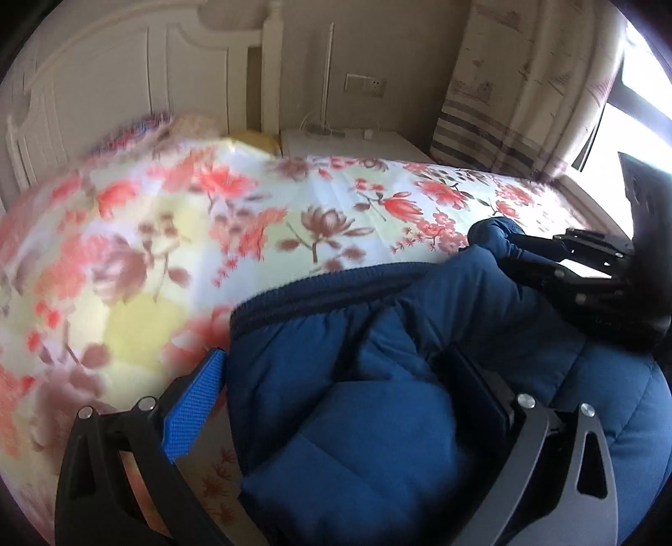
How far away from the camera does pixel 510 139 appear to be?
605 millimetres

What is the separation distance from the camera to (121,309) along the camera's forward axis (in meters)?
0.128

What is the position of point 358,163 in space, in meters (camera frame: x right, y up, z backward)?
(0.036, 0.169, -0.359)

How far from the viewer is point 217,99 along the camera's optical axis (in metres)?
0.738

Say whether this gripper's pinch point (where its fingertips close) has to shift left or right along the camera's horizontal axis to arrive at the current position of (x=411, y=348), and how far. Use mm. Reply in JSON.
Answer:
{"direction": "right", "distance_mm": 33}

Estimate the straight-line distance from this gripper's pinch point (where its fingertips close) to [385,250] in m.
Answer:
0.128

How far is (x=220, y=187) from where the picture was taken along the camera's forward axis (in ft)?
0.859

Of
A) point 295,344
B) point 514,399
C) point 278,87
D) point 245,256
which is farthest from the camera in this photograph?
point 278,87

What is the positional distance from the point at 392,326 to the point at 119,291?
0.577 feet

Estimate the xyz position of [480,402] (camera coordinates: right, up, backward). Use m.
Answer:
(0.051, -0.044, -0.072)

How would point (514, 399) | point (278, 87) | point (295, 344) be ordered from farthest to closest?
point (278, 87) → point (295, 344) → point (514, 399)

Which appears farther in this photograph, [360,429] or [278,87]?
[278,87]

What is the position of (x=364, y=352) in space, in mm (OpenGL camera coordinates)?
(12, -30, -99)

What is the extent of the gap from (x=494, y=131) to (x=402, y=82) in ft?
1.522

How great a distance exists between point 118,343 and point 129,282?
4.8 cm

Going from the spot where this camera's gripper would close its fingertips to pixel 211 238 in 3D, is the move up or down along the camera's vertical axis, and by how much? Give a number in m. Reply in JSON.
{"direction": "up", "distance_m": 0.069}

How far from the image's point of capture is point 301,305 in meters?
0.123

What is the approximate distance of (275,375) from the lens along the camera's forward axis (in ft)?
0.319

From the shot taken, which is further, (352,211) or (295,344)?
(352,211)

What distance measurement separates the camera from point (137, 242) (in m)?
0.164

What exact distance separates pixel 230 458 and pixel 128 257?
15.9 centimetres

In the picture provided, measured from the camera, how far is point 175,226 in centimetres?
19.7

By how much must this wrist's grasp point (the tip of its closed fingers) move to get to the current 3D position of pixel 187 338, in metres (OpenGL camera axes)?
(-0.097, -0.006, -0.018)

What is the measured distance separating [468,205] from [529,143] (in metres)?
0.541

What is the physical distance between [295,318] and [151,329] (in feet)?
0.340

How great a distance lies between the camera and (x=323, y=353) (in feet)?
0.350

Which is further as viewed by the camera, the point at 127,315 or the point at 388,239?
the point at 388,239
